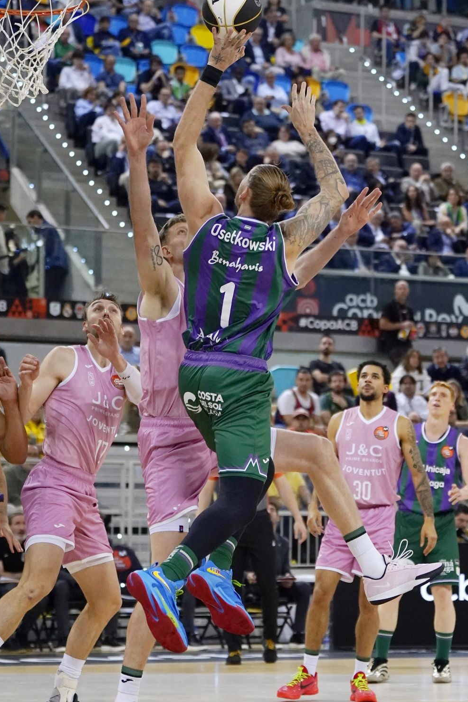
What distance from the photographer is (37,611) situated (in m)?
13.1

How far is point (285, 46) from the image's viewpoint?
25.8 metres

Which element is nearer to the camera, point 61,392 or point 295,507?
point 61,392

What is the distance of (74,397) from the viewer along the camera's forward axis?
7.57 m

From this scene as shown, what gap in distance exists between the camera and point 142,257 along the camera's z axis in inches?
254

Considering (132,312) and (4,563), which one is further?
(132,312)

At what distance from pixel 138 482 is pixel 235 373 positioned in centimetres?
947

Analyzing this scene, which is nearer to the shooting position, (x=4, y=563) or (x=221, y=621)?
(x=221, y=621)

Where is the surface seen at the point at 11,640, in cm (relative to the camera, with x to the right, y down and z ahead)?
(-223, 291, 1319)

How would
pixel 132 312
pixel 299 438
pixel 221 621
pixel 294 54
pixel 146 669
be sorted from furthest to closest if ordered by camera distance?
pixel 294 54, pixel 132 312, pixel 146 669, pixel 299 438, pixel 221 621

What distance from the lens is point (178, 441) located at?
22.3ft

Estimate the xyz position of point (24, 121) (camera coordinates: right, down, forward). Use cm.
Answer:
(-291, -319, 1836)

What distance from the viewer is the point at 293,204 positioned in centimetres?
603

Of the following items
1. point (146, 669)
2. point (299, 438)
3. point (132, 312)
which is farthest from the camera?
point (132, 312)

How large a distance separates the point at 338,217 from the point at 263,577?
32.0 ft

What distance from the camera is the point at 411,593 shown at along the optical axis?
566 inches

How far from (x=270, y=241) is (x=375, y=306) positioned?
14.0 metres

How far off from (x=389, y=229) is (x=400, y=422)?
1203cm

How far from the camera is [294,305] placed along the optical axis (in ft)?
64.1

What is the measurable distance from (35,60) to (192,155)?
5543mm

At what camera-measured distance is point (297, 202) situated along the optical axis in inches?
826

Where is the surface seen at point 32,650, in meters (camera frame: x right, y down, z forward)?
(-2.06, 3.05, 13.42)

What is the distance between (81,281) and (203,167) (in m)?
11.9
